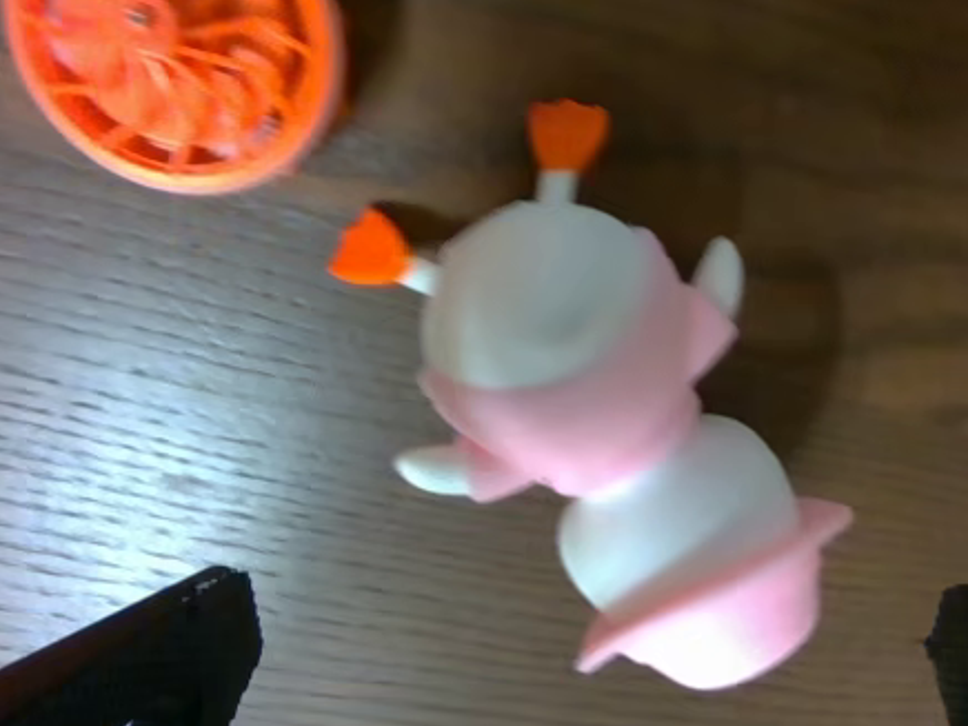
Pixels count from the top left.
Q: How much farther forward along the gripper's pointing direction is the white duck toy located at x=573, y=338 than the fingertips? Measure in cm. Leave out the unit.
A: 4.2
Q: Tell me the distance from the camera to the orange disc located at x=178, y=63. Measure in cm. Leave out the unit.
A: 11.8
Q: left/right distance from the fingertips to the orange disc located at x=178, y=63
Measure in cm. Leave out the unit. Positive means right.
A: -6.8
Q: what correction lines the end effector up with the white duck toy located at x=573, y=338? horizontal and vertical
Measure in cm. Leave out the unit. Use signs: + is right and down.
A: (-0.3, -2.5)
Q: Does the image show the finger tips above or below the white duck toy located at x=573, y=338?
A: below
